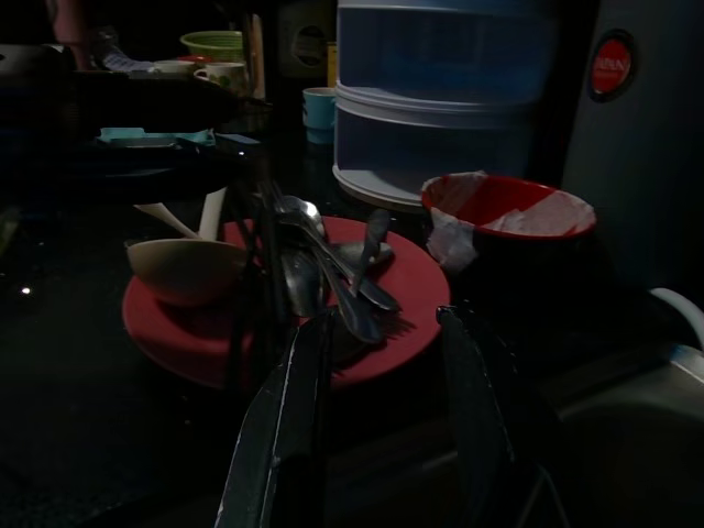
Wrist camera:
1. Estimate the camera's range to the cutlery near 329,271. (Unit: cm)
about 33.0 cm
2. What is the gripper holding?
Nothing, its jaws are open
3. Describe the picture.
In a dimly lit scene, an open gripper faces a plate piled with utensils on a dark counter, with a bowl, a cup and stacked containers nearby.
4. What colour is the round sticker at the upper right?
The round sticker is red.
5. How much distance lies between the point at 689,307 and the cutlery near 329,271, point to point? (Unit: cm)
about 26.4 cm
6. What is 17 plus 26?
43
